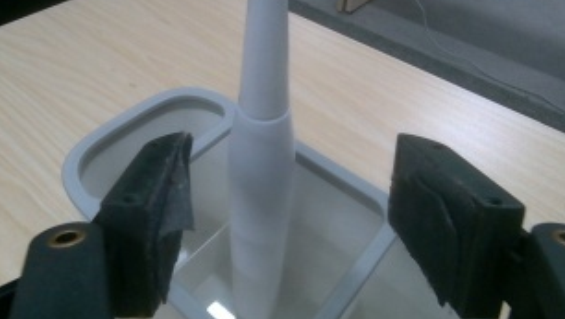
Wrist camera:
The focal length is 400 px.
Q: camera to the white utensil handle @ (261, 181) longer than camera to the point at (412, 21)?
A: Nope.
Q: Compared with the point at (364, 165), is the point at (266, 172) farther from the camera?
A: Nope.
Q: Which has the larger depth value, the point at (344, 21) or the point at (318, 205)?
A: point at (344, 21)
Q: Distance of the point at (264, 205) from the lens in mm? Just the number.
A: 142
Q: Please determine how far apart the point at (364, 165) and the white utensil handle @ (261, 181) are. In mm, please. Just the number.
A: 196
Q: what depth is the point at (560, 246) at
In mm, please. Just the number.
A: 67
